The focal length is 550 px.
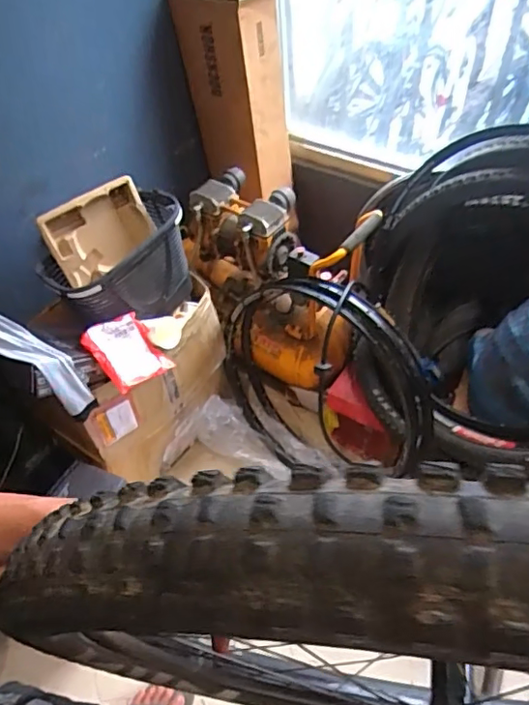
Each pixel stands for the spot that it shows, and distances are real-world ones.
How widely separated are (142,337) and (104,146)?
57.2 cm

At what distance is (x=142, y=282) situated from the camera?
120.5cm

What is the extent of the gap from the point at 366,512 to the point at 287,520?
1.09 inches

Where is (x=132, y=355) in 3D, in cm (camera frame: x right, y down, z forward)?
(-28.6, 0.8, 120.8)

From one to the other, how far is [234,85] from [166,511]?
1.412m

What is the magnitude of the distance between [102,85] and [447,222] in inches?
36.00

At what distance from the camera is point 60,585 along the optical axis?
0.248 meters

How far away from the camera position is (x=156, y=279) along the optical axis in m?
1.237

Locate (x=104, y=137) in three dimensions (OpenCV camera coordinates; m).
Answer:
(-0.410, -0.549, 1.467)

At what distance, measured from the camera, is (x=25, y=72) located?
127.6cm

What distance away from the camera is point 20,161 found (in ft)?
4.037

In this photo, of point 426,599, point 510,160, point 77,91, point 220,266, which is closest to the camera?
point 426,599

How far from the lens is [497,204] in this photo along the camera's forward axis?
127.4cm

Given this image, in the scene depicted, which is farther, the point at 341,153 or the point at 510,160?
the point at 341,153

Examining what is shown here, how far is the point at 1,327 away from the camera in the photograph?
1.094 meters

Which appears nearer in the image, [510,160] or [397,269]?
[510,160]

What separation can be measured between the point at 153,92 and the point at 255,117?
0.267 meters

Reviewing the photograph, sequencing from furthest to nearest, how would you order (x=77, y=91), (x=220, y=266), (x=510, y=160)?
1. (x=220, y=266)
2. (x=77, y=91)
3. (x=510, y=160)

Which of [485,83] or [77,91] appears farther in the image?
[485,83]

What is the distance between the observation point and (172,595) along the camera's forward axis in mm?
202

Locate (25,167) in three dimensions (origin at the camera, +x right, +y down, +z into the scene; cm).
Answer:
(-51.8, -39.8, 123.4)

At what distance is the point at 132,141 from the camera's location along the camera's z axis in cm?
151.6

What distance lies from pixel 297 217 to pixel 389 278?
44.5 centimetres
